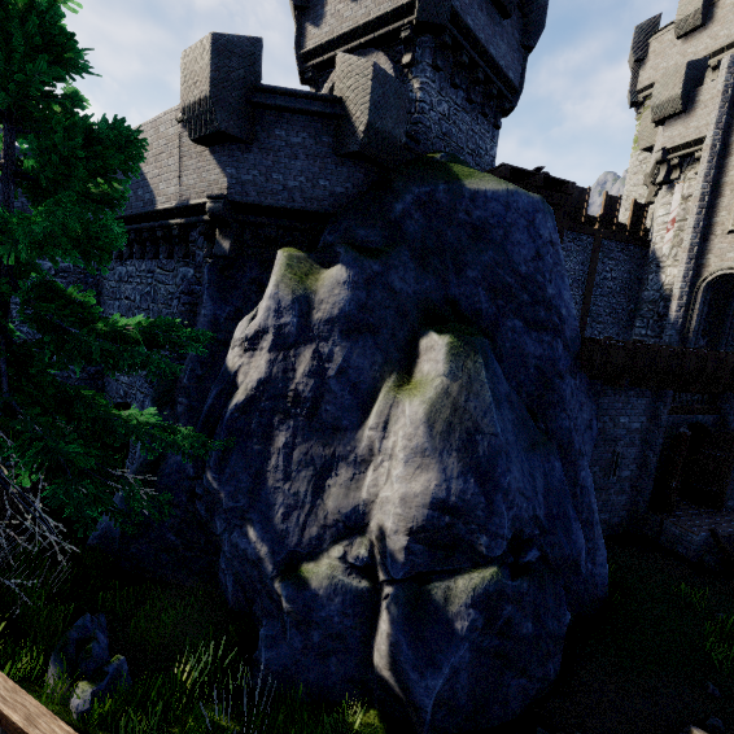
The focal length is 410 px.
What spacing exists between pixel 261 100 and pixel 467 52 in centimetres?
680

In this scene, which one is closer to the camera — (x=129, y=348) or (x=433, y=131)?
(x=129, y=348)

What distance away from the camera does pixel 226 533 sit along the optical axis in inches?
305

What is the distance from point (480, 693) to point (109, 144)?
9.57 meters

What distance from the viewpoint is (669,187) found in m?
18.4

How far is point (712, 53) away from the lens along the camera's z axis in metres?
20.5

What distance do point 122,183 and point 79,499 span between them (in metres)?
4.47

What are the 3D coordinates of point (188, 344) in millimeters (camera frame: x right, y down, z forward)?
(-2681, -324, 6379)

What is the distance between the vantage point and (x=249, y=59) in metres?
9.65

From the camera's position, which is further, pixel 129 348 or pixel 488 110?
pixel 488 110

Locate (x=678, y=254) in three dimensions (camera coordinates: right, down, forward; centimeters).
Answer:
(1350, -481, 1775)

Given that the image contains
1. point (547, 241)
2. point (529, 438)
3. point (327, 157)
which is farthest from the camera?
point (547, 241)

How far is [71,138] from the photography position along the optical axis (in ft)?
18.0

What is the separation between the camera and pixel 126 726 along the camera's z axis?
17.1ft

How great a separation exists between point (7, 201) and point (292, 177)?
5740mm

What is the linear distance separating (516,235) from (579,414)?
473 centimetres

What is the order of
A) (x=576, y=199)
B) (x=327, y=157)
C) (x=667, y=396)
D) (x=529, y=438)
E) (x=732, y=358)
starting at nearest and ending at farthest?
(x=529, y=438)
(x=327, y=157)
(x=667, y=396)
(x=732, y=358)
(x=576, y=199)

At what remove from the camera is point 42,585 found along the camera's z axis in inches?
312

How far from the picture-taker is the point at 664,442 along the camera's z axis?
1238 centimetres

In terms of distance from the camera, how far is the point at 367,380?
8.05 metres

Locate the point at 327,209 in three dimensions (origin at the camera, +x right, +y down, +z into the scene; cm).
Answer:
(-94, -379, 1029)

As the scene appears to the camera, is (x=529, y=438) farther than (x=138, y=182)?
No

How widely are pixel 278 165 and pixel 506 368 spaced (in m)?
7.13
